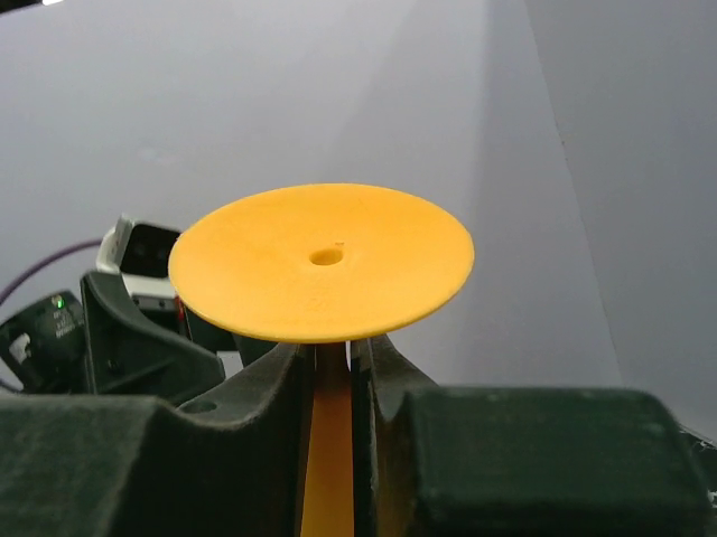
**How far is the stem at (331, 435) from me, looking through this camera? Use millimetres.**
roughly 114mm

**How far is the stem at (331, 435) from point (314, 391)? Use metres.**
roughly 0.012m

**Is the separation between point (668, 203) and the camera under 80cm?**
yes

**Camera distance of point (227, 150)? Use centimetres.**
roughly 67.2cm

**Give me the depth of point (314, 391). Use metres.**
roughly 0.116m

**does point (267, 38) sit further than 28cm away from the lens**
yes

